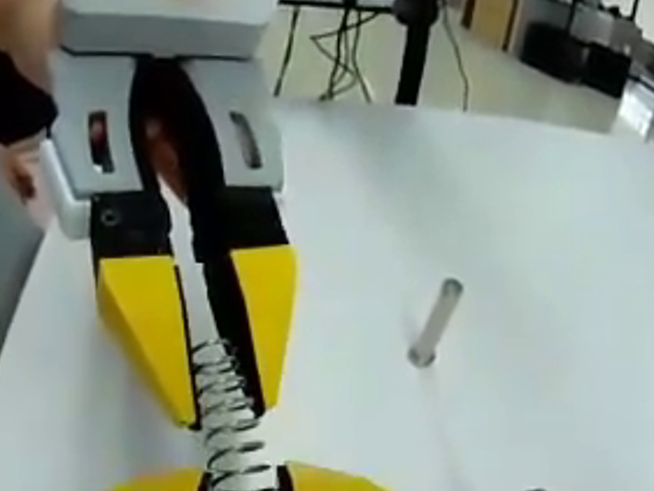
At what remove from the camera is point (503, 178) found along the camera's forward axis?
51.2cm

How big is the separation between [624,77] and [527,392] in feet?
17.582

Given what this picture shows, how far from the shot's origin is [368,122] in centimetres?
57.0

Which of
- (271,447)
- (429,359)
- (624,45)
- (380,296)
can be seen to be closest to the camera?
(271,447)

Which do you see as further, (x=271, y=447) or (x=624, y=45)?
(x=624, y=45)

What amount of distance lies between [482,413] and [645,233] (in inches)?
14.55

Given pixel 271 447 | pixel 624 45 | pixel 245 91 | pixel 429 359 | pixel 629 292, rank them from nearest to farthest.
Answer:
pixel 245 91 < pixel 271 447 < pixel 429 359 < pixel 629 292 < pixel 624 45

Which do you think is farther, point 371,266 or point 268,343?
point 371,266

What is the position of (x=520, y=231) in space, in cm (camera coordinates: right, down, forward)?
(17.8, -1.3, 42.8)

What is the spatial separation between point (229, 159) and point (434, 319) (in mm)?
159

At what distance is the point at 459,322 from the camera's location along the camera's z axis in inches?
12.63

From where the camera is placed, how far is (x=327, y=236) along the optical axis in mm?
374

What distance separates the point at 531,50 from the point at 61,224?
5.212 m

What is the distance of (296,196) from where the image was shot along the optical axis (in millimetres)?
413

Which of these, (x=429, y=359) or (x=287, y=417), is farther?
(x=429, y=359)

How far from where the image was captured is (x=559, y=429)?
259 mm

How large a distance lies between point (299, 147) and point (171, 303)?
14.87 inches

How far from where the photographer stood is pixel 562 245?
423 millimetres

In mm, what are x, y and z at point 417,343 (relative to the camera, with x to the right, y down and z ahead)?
(54, 56, 283)

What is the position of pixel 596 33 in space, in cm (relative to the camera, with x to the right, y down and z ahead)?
(294.5, -215.9, 429.5)

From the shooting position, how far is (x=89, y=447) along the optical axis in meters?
0.202

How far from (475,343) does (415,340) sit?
43mm

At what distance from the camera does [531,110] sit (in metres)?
3.356
